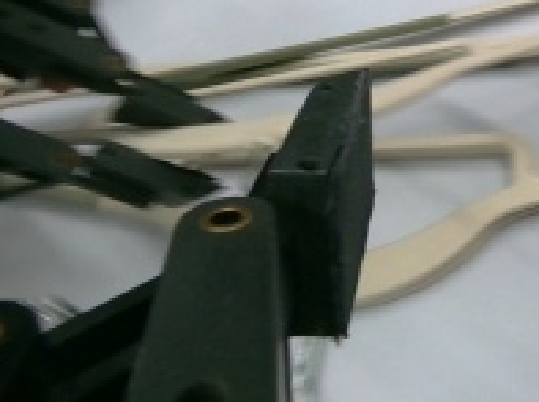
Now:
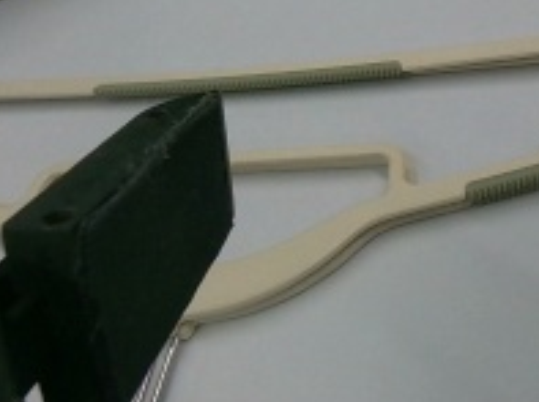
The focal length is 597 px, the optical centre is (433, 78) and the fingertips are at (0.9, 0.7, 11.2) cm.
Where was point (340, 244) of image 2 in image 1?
[474, 235]
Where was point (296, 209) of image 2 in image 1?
[424, 198]
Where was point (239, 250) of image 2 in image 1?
[381, 237]
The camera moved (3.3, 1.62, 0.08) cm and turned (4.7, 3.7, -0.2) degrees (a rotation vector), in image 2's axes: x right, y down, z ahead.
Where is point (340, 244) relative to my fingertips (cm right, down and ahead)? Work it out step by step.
Match in image 1: (474, 235)
Lens distortion: small
With the camera's turn undone = (474, 235) rotated by (-4.7, -3.7, 0.2) degrees = (435, 288)
Shift in x = 435 - 340 = 95 px
Pixels from centre = 435 - 433 = 2 px
Depth = (focal length * move right - pixels from centre * move ahead) / shift = (597 * 3.3 - 2 * 0.08) / 95 = (1970.1 - 0.16) / 95 = 1969.94 / 95 = 20.7 cm
Right of the camera = (x - centre x) * depth / focal length = (340 - 433) * 20.7 / 597 = -3.2 cm
Down from the camera = (y - centre y) * depth / focal length = (244 - 78) * 20.7 / 597 = 5.8 cm
Offset = (right, down, depth) - fingertips = (-3.2, 5.8, 20.7) - (0.9, 0.7, 11.2) = (-4.1, 5.1, 9.5) cm
Between the fingers? no
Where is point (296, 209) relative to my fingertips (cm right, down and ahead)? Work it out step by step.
Match in image 1: (424, 198)
Lens distortion: small
With the camera's turn undone = (424, 198) rotated by (-4.7, -3.7, 0.2) degrees = (384, 250)
Shift in x = 384 - 296 = 88 px
Pixels from centre = 384 - 433 = -49 px
Depth = (focal length * move right - pixels from centre * move ahead) / shift = (597 * 3.3 - (-49) * 0.08) / 88 = (1970.1 - (-3.92)) / 88 = 1974.02 / 88 = 22.4 cm
Right of the camera = (x - centre x) * depth / focal length = (296 - 433) * 22.4 / 597 = -5.1 cm
Down from the camera = (y - centre y) * depth / focal length = (209 - 78) * 22.4 / 597 = 4.9 cm
Offset = (right, down, depth) - fingertips = (-5.1, 4.9, 22.4) - (0.9, 0.7, 11.2) = (-6.0, 4.2, 11.2) cm
Between the fingers? no
